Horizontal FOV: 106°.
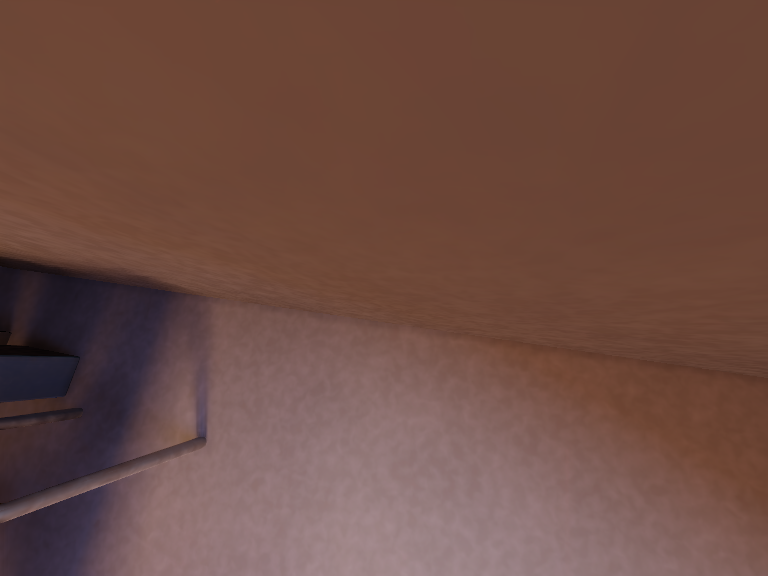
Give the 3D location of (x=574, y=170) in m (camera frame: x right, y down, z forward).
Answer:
(0.139, -0.086, 0.214)

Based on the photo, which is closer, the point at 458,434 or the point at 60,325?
the point at 458,434

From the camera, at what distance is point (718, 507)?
1030mm

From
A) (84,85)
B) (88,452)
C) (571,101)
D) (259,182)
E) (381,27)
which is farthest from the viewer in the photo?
(88,452)

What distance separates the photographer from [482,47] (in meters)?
0.143

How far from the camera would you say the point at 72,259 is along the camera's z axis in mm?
1016

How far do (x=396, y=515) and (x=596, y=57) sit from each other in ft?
4.686

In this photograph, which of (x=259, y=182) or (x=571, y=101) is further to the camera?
(x=259, y=182)

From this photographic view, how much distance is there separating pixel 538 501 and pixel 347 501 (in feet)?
2.419

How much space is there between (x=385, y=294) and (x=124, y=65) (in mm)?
603

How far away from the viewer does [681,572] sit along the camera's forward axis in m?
1.000

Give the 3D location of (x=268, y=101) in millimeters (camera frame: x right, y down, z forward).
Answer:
(-78, -125, 197)

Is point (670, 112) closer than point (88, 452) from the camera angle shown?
Yes

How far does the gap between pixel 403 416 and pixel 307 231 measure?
1.052 meters

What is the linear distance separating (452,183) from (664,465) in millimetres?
1479

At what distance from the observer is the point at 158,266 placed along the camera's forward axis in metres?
0.878

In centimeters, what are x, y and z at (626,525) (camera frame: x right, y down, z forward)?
(87.0, 85.2, 105.1)

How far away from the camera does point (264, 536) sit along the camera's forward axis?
3.925ft

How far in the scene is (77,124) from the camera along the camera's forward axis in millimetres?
256

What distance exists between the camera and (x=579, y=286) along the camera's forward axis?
0.454m

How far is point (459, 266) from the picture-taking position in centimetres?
45.3

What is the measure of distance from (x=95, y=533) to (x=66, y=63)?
1.954 meters

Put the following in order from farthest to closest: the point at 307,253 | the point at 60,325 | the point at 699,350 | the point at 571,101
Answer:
the point at 60,325 > the point at 699,350 > the point at 307,253 > the point at 571,101
